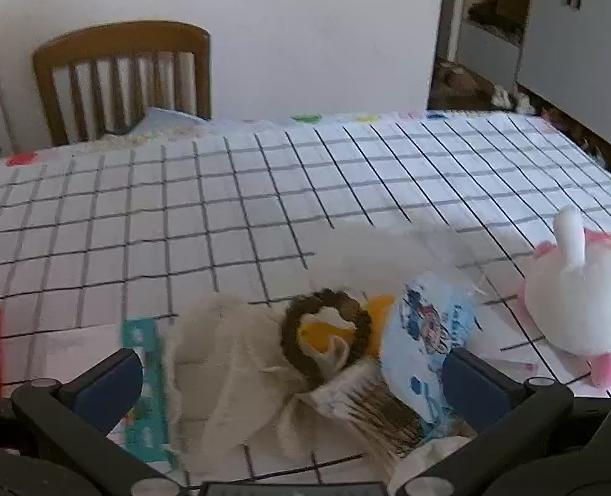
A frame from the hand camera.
Operator: Along the viewing direction, how far away is the crumpled beige gauze cloth at pixel [229, 375]?
Robot: 26.5 cm
Operator: Straight-line distance, the table at pixel [236, 200] to the crumpled beige gauze cloth at pixel [229, 375]?
Robot: 23.2 cm
Operator: Along the viewing direction, how far away is the wooden chair at pixel [123, 75]?
Robot: 105.4 cm
Operator: Check if the spot at pixel [83, 106] is closer to camera than the table at pixel [236, 200].
Robot: No
Operator: Depth to the spot at pixel [35, 102], please.
Robot: 104.1 cm
